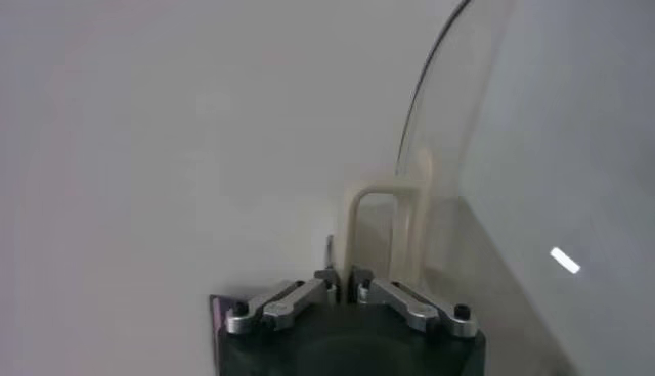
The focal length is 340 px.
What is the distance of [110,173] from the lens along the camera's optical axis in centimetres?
57.8

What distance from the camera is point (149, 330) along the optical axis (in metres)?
0.761

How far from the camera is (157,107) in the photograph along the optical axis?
1.701 ft

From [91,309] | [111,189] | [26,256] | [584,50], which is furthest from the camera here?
[91,309]

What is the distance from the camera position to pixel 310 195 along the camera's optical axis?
1.977ft

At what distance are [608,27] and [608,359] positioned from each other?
28.3cm

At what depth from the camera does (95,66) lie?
0.487m

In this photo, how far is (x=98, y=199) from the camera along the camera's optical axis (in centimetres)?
60.2

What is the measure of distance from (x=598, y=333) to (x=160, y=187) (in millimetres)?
624

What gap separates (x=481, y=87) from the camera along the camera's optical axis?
50.9 centimetres

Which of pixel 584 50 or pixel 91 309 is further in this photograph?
pixel 91 309

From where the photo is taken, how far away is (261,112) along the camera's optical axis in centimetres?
52.6

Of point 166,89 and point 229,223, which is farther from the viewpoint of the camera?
point 229,223

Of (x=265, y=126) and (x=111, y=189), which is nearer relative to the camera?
(x=265, y=126)

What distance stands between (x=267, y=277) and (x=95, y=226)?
0.340 m

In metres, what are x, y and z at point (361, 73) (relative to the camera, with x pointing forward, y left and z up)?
(0.496, -0.048, 0.172)

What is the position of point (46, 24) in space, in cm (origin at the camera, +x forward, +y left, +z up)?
(45.5, 38.6, 22.6)

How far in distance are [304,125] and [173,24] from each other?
22.8 cm

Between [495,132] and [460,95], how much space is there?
91 millimetres

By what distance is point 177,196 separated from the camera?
0.603 metres

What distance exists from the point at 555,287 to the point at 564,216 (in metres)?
0.073

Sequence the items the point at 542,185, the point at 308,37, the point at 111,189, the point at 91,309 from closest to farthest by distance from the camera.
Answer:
the point at 542,185 < the point at 308,37 < the point at 111,189 < the point at 91,309

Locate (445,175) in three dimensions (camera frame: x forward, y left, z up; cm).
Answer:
(58.8, -20.4, 2.5)
